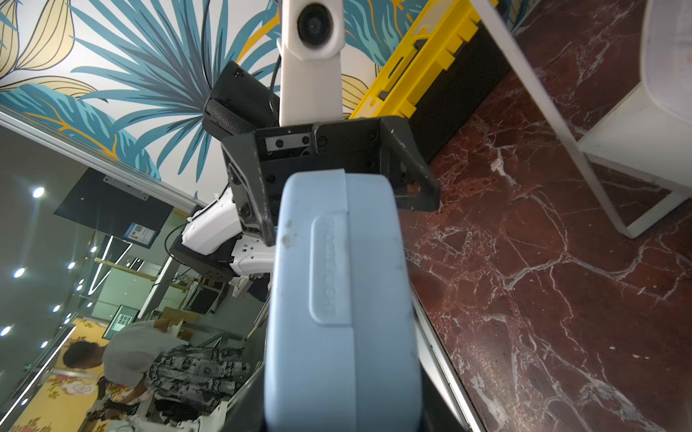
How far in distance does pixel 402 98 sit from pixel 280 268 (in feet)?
1.63

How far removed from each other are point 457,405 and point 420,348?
387 mm

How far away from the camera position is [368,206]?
78 mm

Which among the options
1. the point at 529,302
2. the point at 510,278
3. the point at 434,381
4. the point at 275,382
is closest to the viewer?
the point at 275,382

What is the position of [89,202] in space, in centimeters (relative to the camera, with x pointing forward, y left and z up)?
(68.3, 70.4, 2.8)

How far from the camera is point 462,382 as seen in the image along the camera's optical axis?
0.33 metres

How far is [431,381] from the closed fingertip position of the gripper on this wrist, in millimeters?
33

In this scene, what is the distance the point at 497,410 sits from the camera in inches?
11.52

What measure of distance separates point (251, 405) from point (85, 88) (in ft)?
2.47

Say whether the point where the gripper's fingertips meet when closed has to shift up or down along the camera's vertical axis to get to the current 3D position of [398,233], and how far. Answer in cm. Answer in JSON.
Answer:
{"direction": "up", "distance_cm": 4.5}

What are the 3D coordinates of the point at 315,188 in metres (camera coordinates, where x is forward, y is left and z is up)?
(0.080, 0.008, 0.007)

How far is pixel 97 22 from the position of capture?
47.1 cm

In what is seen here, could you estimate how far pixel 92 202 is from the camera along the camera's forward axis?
0.69 meters

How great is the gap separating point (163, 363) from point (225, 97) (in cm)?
255.0

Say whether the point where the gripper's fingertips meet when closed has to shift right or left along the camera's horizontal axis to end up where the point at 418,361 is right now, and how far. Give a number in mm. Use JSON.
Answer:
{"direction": "right", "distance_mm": 20}

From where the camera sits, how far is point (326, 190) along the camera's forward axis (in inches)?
3.13

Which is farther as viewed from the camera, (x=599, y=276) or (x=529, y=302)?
(x=529, y=302)

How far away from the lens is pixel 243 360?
2305mm

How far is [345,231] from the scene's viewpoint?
2.86 inches

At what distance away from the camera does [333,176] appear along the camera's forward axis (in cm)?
8.3

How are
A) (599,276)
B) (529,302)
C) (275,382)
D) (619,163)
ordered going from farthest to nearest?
(529,302), (599,276), (619,163), (275,382)

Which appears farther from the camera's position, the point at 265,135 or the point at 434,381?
the point at 265,135

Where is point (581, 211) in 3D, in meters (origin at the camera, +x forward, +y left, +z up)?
(0.308, -0.308, 0.002)

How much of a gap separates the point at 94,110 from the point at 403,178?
2.370ft

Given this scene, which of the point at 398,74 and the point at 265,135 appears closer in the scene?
the point at 265,135

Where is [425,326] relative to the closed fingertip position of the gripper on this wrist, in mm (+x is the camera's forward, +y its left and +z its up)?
(319, -145, -131)

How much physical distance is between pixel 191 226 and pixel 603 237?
57.1 centimetres
